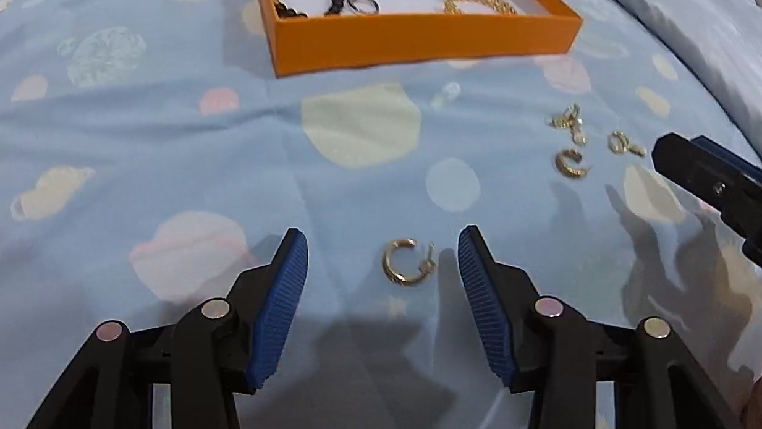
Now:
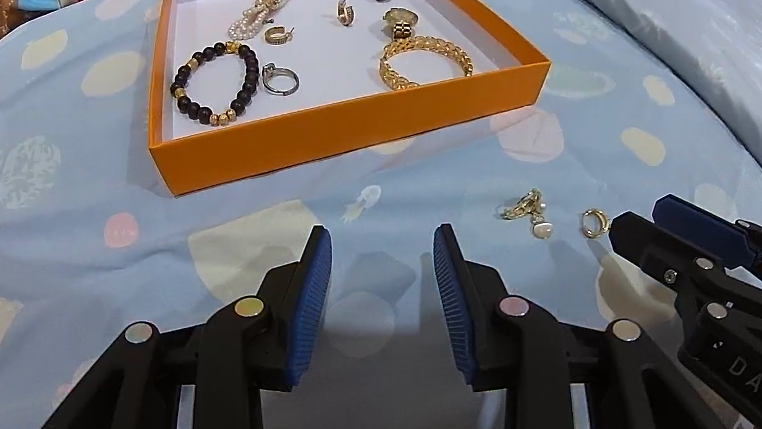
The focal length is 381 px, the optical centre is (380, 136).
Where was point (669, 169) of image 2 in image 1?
[674, 121]
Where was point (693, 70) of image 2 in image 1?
[695, 56]
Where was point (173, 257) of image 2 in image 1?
[282, 119]
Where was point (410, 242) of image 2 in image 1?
[484, 132]
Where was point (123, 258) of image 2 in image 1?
[224, 123]
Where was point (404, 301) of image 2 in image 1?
[484, 169]
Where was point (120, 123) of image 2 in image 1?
[211, 21]
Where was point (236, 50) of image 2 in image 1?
out of view
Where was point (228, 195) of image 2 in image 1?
[330, 79]
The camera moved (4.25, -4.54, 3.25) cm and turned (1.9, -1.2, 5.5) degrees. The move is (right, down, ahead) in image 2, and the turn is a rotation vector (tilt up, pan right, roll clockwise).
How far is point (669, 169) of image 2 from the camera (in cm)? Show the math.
In image 1: (674, 121)
Lens distortion: too large to triangulate
Depth by eye ≈ 18.8 cm
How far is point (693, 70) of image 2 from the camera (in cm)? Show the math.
In image 1: (695, 56)
Lens distortion: too large to triangulate
Depth by eye ≈ 24.9 cm
